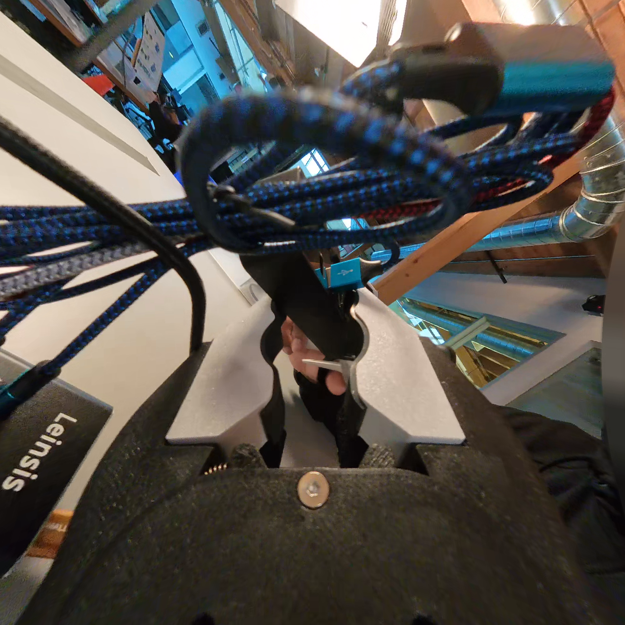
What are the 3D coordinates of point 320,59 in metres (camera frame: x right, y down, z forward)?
(0.139, -4.418, 4.577)

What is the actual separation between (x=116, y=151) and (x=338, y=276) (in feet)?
1.53

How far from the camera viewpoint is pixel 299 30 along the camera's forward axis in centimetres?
435.3

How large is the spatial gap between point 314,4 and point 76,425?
0.78 meters

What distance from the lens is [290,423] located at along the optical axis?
1.061ft

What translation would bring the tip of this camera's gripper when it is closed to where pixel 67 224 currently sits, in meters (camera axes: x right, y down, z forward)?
(-0.056, -0.004, -0.093)

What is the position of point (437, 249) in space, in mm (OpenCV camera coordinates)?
(858, -434, 1807)

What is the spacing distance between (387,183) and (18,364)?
0.14 m

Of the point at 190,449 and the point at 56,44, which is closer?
the point at 190,449

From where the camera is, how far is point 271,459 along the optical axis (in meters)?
0.23

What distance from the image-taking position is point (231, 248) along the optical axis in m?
0.07

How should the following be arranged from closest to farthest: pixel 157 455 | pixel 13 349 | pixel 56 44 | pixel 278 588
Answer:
pixel 278 588 → pixel 157 455 → pixel 13 349 → pixel 56 44

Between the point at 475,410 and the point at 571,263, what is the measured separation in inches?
150.07

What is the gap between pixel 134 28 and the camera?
199.4 centimetres

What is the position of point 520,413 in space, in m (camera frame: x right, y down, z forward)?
(0.297, 0.144, 0.375)

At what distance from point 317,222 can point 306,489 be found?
0.207 feet

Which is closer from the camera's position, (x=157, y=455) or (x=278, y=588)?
(x=278, y=588)

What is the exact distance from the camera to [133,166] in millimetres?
417

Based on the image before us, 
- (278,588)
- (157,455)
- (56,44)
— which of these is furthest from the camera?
(56,44)

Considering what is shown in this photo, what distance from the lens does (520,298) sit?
116.83 inches

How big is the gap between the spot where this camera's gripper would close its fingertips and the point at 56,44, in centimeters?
226.4

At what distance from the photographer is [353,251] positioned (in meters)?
3.08

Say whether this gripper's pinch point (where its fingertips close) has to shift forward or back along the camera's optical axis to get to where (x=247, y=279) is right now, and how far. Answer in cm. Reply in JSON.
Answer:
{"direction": "forward", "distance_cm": 38.9}

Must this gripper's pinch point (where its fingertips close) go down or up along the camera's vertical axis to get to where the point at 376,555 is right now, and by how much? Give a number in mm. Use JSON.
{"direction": "down", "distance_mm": 55}

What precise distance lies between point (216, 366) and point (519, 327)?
3359 mm

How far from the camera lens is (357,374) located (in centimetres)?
8.0

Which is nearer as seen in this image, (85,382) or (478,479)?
(478,479)
